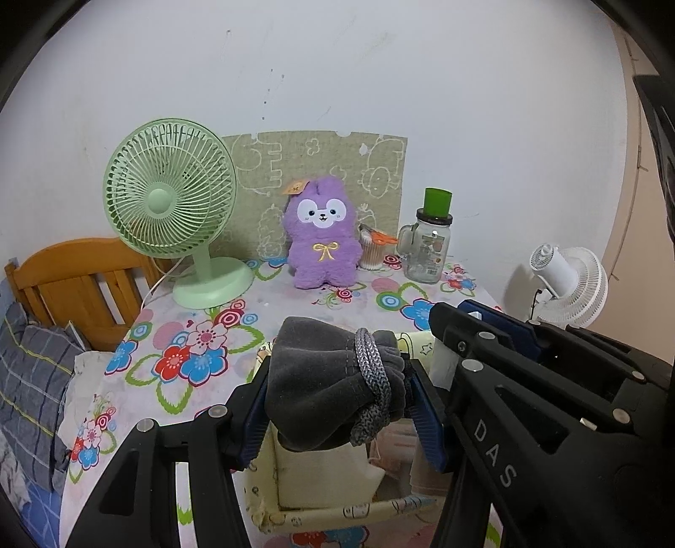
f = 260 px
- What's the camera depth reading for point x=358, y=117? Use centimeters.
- Roughly 44.0 centimeters
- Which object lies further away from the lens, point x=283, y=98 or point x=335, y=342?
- Point x=283, y=98
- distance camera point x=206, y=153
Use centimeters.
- Roughly 26.9 centimeters
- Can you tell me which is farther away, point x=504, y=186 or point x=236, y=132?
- Point x=504, y=186
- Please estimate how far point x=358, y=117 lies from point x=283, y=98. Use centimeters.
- Roughly 15.8 centimeters
